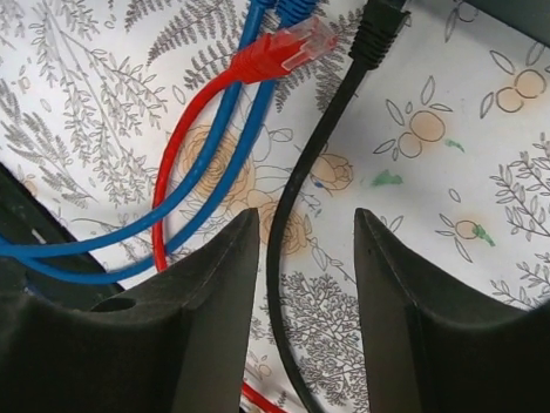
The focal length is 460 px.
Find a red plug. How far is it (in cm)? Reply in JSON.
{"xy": [277, 54], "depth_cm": 15.2}
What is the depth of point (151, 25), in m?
0.200
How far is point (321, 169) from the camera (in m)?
0.190
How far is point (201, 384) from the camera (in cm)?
7.3
